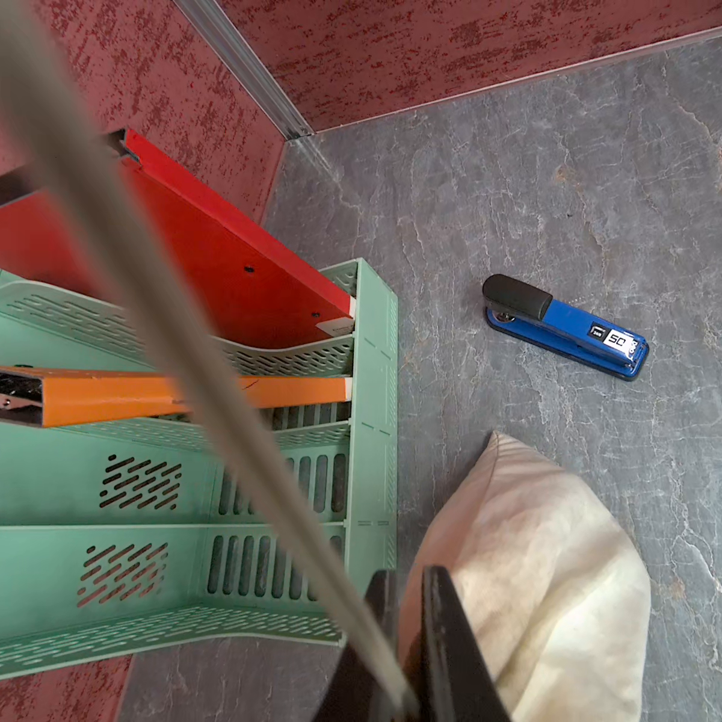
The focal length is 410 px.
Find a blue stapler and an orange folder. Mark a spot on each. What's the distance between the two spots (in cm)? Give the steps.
Blue stapler: at (521, 311), depth ≈ 37.0 cm
Orange folder: at (20, 394), depth ≈ 18.1 cm
Gap in the image plane ≈ 28.0 cm
Depth gap = 37.0 − 18.1 = 18.9 cm
Distance = √(gap in the image plane² + depth gap²) = √(28.0² + 18.9²) = 33.8 cm
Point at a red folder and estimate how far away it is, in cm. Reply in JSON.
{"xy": [272, 304], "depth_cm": 36.3}
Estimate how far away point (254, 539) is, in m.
0.47
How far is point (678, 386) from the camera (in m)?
0.35
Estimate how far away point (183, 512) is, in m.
0.47
